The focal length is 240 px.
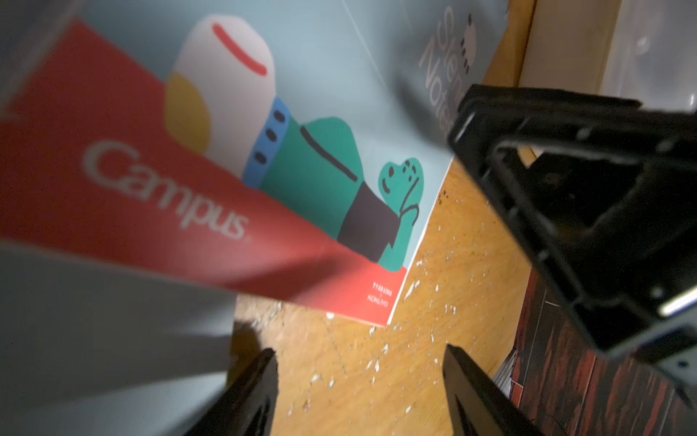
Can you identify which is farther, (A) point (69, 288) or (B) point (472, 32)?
(B) point (472, 32)

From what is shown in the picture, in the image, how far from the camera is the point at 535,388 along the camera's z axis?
23.23 inches

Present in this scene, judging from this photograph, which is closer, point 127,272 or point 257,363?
point 127,272

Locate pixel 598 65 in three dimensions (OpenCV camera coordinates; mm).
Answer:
(219, -128, 218)

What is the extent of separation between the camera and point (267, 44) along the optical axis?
0.070 metres

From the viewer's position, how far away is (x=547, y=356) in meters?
0.577

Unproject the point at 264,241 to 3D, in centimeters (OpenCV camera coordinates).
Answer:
(-3.1, 0.7, 8.5)

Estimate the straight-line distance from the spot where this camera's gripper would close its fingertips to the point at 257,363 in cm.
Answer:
3.6

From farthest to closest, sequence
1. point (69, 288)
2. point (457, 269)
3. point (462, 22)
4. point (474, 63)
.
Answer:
point (457, 269)
point (474, 63)
point (462, 22)
point (69, 288)

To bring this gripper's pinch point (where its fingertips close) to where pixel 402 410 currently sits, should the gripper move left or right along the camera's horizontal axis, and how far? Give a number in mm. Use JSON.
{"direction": "right", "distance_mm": 42}

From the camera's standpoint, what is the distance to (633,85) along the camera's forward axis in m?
0.206

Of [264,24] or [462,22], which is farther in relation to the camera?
[462,22]

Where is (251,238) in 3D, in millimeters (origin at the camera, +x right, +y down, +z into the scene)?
(-34, 6, 81)

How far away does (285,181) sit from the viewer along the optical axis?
8.5 centimetres

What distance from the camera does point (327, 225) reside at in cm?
10.3

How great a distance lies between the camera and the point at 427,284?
19.7 centimetres

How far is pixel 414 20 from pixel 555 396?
79.2 cm

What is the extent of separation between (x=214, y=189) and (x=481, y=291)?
1.109ft

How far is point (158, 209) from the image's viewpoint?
0.204 ft

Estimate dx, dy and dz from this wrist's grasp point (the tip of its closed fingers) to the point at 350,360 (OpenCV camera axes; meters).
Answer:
(-0.002, 0.028, 0.049)

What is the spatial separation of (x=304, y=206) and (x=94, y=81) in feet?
0.195

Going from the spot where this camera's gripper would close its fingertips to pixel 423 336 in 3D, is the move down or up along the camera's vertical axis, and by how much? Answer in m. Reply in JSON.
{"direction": "down", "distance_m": 0.046}

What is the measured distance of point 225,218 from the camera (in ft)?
0.243

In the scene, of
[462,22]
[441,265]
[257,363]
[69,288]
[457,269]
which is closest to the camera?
[69,288]

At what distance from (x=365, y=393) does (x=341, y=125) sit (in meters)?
0.161

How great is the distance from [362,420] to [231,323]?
13.7 cm

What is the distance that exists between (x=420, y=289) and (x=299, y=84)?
0.160 m
